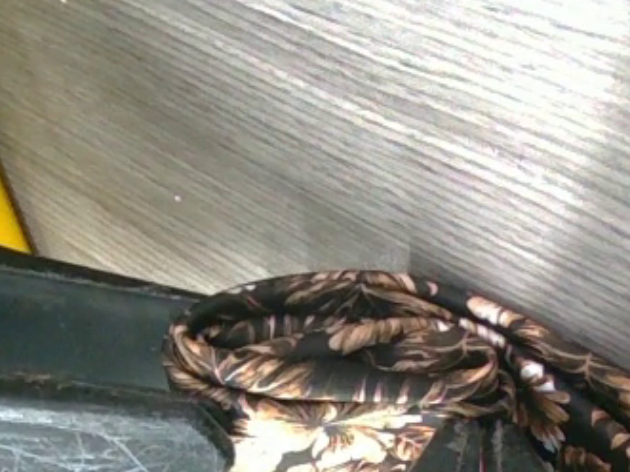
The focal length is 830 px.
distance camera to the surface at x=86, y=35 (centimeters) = 18.8
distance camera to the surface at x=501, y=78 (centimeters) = 11.4
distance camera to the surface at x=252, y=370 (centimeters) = 13.4
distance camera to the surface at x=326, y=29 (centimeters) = 13.5
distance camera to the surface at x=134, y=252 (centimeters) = 22.7
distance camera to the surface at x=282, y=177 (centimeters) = 16.3
